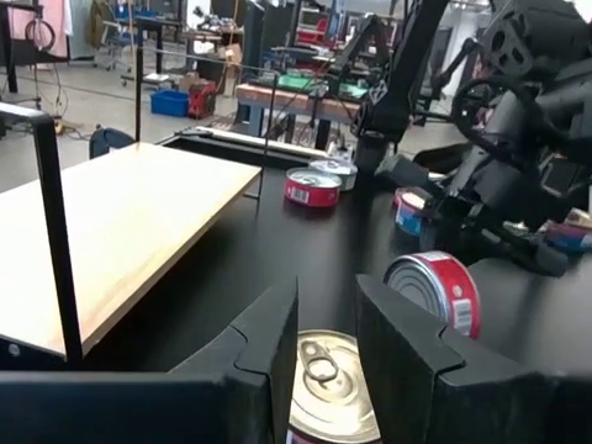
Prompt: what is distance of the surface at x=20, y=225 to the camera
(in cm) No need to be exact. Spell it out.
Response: thirty-four centimetres

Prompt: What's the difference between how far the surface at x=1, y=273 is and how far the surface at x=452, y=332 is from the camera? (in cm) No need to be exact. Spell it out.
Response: twenty-one centimetres

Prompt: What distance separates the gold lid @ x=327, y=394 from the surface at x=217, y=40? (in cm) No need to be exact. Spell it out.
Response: four hundred nine centimetres

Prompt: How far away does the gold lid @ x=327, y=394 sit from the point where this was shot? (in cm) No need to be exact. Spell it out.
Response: twenty-six centimetres

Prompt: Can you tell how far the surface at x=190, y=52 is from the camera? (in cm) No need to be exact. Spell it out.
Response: three hundred eighty-seven centimetres

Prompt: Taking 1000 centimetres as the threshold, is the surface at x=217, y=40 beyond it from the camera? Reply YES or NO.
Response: NO

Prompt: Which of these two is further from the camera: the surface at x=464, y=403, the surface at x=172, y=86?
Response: the surface at x=172, y=86

